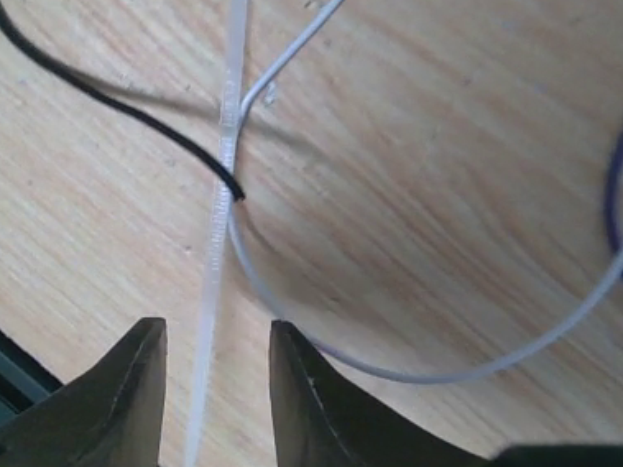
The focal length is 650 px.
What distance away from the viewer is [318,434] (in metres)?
0.08

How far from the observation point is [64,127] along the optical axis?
168 mm

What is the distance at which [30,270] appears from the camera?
18.8cm

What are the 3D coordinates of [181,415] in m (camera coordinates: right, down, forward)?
(-0.039, 0.054, 0.188)

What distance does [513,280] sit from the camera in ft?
0.48

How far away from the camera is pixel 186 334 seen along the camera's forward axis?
178 millimetres

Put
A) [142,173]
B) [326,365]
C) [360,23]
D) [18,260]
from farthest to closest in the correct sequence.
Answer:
[18,260], [142,173], [360,23], [326,365]

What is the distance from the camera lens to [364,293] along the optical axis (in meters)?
0.16

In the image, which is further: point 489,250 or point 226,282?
point 226,282

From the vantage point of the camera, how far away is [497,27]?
0.431 ft

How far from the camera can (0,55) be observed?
166mm

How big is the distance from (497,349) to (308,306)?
4.5cm

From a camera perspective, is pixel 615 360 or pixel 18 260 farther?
pixel 18 260

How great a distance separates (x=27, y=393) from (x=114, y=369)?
0.402 feet

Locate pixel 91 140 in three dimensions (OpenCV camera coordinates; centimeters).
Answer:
(-5.8, -2.5, 16.6)

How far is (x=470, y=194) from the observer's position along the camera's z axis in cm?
14.3

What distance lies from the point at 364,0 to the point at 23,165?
0.10 meters

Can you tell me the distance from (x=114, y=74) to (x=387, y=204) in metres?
0.07

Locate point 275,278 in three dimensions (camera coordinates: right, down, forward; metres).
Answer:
(-0.009, 0.011, 0.164)

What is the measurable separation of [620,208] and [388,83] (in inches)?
2.07

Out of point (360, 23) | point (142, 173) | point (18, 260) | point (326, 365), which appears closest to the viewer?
point (326, 365)

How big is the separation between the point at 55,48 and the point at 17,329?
9.2cm

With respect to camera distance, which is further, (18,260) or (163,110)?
(18,260)
